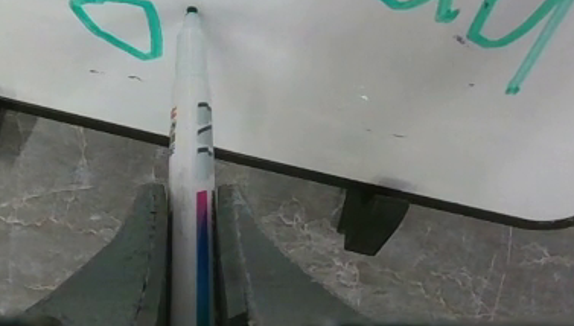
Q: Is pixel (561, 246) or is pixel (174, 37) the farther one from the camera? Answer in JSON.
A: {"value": "pixel (561, 246)"}
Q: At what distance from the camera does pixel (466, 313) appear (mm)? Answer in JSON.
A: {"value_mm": 295}
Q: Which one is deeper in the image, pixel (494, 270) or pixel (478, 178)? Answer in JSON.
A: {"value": "pixel (494, 270)"}
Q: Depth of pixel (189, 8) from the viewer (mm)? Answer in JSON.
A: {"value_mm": 185}
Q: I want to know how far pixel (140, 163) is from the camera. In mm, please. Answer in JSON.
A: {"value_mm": 257}
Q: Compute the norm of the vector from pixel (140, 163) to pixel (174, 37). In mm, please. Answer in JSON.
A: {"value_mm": 77}
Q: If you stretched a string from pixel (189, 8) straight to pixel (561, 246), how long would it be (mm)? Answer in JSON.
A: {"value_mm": 201}
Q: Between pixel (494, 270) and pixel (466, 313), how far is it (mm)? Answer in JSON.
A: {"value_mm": 22}
